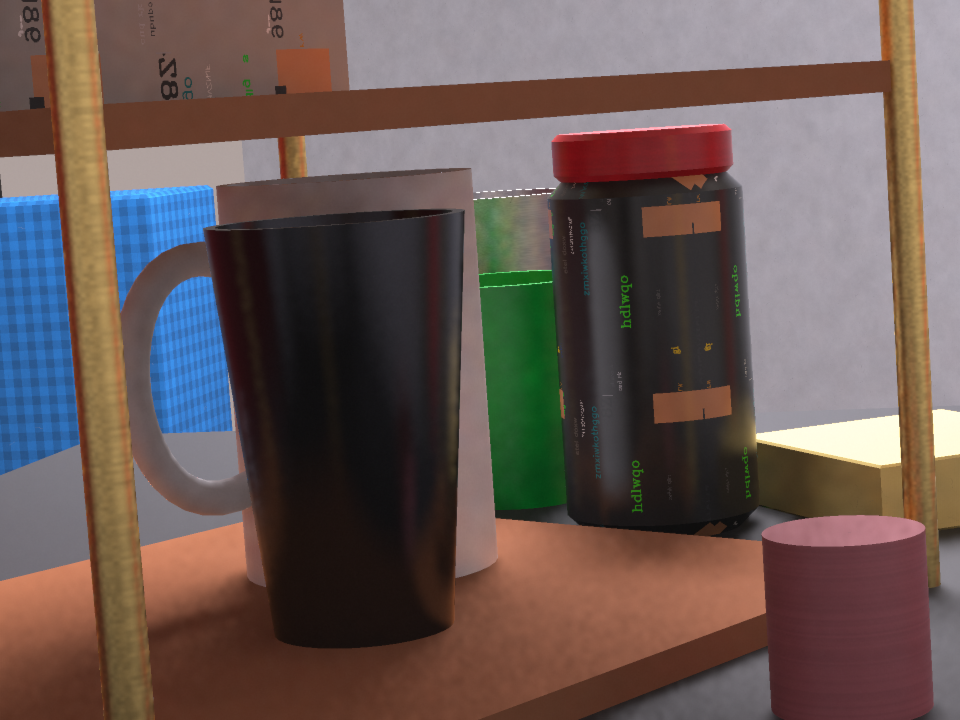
farther from camera (the cylinder @ (848, 618) vs the box @ (854, 469)): The box.
measured depth of the cup @ (348, 415): 561 millimeters.
further back: the jar @ (653, 330) or the spot at pixel (46, 315): The spot at pixel (46, 315).
depth of the spot at pixel (167, 531): 807 millimeters.
depth order the spot at pixel (898, 262) vs the spot at pixel (796, 445) - farther: The spot at pixel (796, 445).
